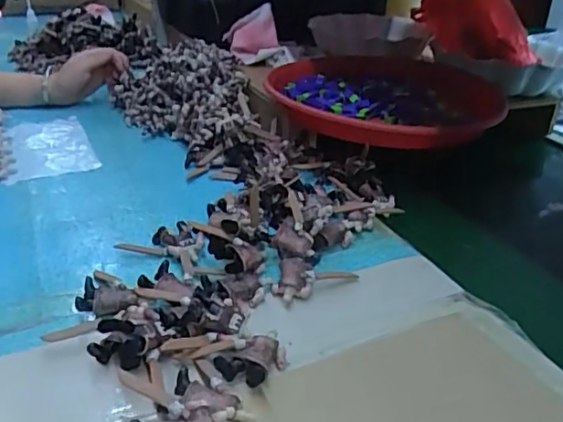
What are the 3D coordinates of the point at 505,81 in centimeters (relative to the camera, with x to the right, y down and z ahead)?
(28.8, -16.6, 73.4)

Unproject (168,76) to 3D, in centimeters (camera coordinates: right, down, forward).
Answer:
(-16.2, -19.4, 82.1)

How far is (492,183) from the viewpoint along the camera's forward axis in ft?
2.426

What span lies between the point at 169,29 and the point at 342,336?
3.101 ft

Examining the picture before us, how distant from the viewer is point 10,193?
654mm

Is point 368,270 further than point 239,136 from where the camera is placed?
No

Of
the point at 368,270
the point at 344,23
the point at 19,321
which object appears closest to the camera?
the point at 19,321

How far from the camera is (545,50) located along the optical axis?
85.0 cm

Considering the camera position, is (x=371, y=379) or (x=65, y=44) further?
(x=65, y=44)

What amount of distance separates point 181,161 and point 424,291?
1.188 feet

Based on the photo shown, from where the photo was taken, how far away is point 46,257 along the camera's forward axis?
54.5cm

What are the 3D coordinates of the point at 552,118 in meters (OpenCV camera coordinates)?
(0.389, -0.133, 0.820)

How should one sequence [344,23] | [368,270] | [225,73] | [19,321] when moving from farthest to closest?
[344,23] → [225,73] → [368,270] → [19,321]

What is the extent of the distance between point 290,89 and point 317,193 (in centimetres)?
20.1

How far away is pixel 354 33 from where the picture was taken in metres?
0.958

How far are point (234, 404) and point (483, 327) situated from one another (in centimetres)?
21.4

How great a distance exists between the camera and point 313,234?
536mm

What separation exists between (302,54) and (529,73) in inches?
12.60

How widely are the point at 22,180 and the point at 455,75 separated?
55.3 cm

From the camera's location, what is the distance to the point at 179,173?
69.7cm

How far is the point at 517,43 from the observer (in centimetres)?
76.9

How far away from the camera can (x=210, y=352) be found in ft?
1.367

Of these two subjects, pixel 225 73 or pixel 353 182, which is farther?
pixel 225 73
